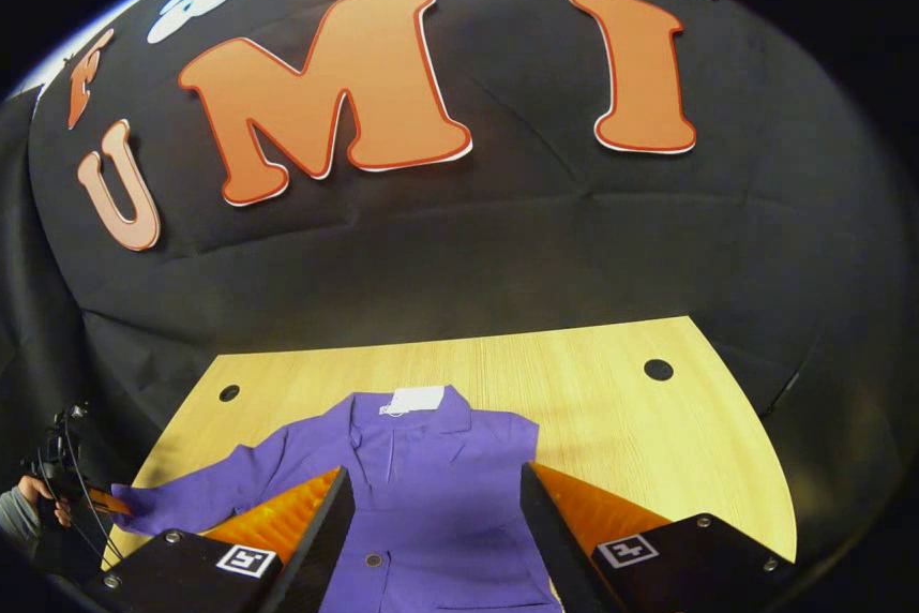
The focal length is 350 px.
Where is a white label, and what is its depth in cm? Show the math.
Pixel: (416, 398)
Edges: (388, 403), (443, 399)
Size in the image = √((443 − 388)² + (403 − 399)²) = 55 px
True size ≈ 9.0 cm
Depth = focal length × true size ÷ size in the image = 350 × 9.0 ÷ 55 = 57.3 cm
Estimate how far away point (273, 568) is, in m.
0.06
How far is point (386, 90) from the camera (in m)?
0.31
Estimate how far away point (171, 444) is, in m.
0.53
